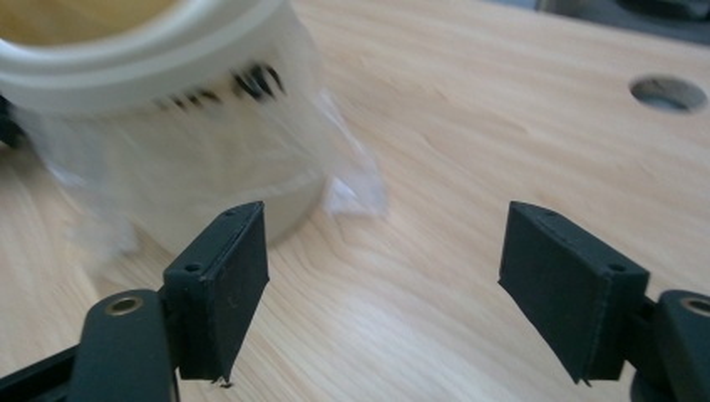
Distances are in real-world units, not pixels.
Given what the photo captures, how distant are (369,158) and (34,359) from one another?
237 millimetres

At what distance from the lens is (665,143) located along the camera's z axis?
0.829 ft

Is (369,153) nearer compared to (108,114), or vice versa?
(108,114)

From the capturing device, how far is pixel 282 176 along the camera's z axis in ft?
0.61

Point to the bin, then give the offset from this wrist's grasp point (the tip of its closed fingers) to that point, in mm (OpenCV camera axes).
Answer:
[143, 57], offset (-83, -59, 15)

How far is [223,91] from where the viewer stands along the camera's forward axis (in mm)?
150

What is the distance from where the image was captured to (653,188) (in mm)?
229

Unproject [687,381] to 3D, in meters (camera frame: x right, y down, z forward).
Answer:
(0.048, 0.026, 0.052)

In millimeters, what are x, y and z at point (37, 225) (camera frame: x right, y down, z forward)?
(-236, 18, 270)

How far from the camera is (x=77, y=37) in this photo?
0.609 feet

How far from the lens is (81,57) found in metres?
0.12

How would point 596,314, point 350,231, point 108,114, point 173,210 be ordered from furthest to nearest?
point 350,231 > point 173,210 > point 108,114 > point 596,314

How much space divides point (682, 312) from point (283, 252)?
0.20m

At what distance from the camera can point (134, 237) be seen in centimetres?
23.2

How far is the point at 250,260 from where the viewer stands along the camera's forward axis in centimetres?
9.0

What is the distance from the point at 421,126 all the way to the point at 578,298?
234 millimetres

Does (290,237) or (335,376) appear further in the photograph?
(290,237)

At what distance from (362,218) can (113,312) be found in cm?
18.1
